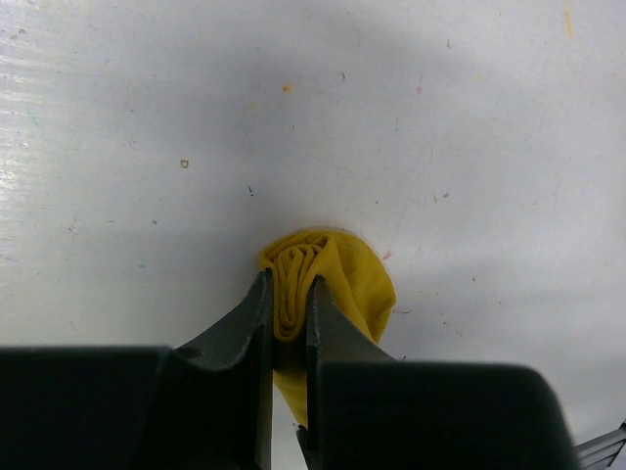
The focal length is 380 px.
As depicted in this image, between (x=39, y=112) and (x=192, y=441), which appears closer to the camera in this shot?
(x=192, y=441)

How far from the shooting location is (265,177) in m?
0.143

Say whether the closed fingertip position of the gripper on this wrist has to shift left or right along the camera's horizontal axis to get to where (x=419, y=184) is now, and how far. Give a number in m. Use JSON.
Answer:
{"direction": "right", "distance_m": 0.055}

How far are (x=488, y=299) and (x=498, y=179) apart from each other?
0.082 metres

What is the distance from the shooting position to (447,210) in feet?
0.626

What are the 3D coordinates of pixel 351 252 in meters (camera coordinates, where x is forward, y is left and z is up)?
(0.164, -0.017, -0.006)

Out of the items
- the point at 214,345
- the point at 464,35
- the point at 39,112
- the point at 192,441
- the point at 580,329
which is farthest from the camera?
the point at 580,329

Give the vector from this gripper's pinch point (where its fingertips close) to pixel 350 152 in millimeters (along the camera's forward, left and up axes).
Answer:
(4, -22, 52)

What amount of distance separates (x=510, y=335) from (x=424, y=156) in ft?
0.567

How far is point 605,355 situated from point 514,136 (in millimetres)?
306

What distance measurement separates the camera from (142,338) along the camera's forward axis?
0.487ft

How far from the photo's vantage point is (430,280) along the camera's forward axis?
0.683 feet

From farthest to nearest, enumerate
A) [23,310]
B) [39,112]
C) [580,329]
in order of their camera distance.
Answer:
[580,329]
[23,310]
[39,112]

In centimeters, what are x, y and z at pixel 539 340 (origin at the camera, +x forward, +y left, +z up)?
(29.4, -17.7, -8.0)

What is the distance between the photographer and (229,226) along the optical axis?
14.5 centimetres

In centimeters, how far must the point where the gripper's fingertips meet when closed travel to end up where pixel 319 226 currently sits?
2.7

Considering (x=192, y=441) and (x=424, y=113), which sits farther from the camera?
(x=424, y=113)

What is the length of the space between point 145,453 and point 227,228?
111mm

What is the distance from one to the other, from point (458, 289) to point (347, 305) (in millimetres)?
93

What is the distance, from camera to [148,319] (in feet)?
0.480

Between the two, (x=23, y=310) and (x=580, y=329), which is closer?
(x=23, y=310)

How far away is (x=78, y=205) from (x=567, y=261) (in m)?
0.291

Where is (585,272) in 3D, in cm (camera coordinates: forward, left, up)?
(28.1, -20.3, -2.6)

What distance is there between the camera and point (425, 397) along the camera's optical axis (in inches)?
1.23

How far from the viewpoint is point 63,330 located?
134 millimetres

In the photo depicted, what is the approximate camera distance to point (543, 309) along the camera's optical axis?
0.909 feet

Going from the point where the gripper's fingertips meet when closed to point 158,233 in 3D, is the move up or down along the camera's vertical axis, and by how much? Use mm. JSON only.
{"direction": "up", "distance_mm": 19}
